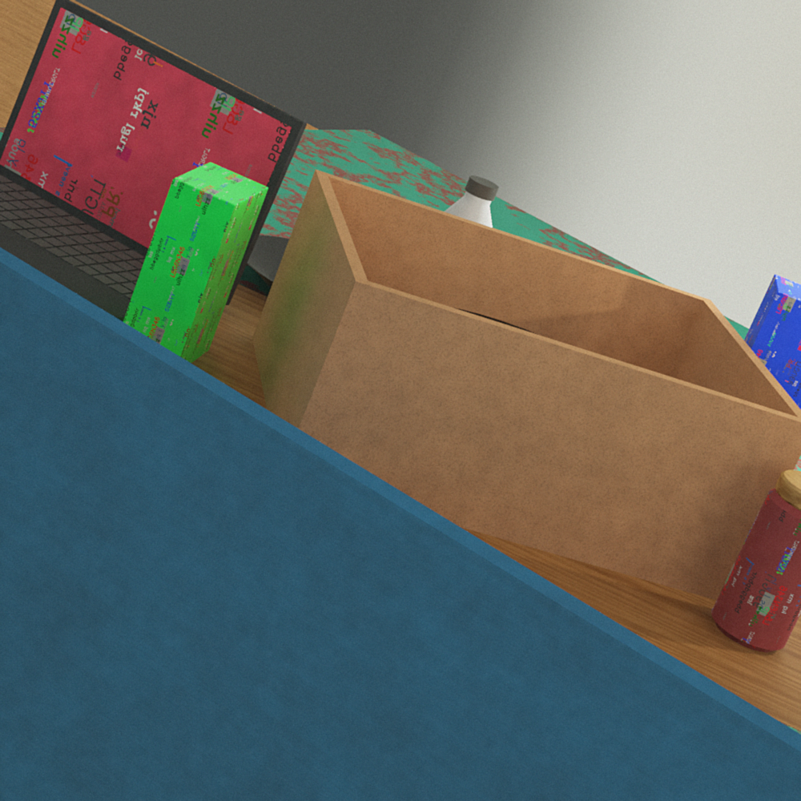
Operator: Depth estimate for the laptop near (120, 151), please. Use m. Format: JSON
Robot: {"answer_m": 1.93}
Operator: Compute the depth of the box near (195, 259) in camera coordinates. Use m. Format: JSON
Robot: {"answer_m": 1.66}
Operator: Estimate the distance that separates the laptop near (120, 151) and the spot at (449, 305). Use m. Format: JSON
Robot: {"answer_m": 0.35}
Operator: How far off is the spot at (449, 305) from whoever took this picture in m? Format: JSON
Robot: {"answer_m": 1.86}
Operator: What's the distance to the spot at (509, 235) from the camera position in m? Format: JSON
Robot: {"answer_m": 1.84}
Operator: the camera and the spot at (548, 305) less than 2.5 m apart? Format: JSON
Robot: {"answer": true}
